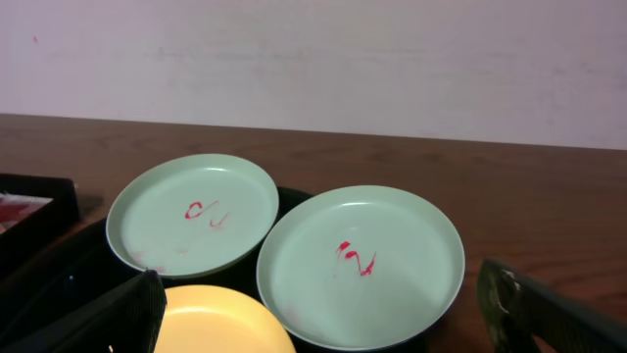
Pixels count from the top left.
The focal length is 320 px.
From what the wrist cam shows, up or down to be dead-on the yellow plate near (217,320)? down
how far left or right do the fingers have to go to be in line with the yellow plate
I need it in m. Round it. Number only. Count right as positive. -0.08
